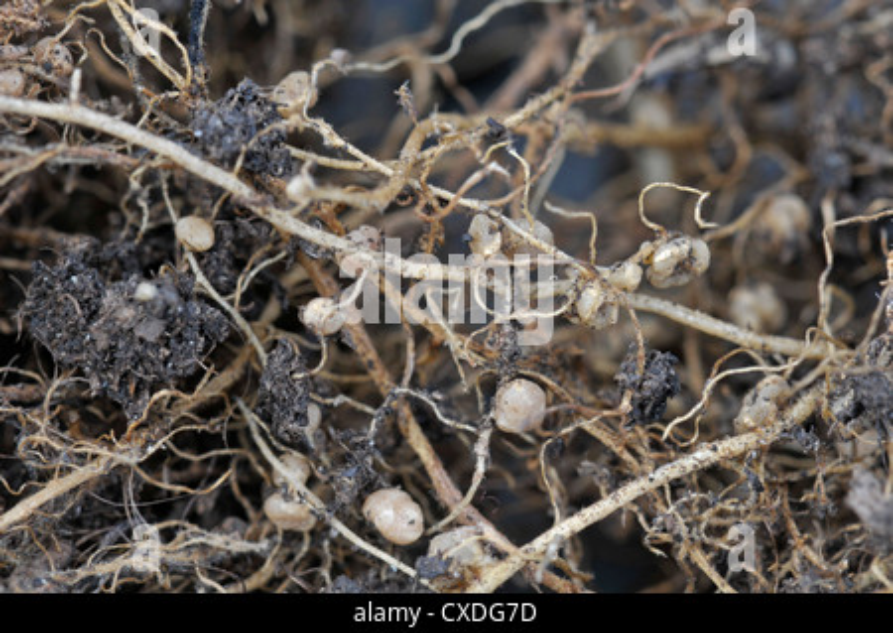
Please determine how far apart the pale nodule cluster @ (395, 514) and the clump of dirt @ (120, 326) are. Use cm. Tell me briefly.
Roughly 2.1 cm.

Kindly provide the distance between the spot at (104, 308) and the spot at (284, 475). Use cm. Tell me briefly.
1.6 cm or so.

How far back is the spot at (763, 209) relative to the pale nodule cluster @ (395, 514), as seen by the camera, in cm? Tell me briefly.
About 2.5 cm.

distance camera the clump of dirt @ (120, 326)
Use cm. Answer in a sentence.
The camera is 8.4 cm from the clump of dirt @ (120, 326).

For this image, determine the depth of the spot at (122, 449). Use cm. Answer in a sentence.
That's 8.7 cm.

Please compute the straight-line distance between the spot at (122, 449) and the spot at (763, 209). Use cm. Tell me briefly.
Straight line: 5.5 cm.

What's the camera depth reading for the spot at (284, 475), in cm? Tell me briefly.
9.0 cm from the camera.

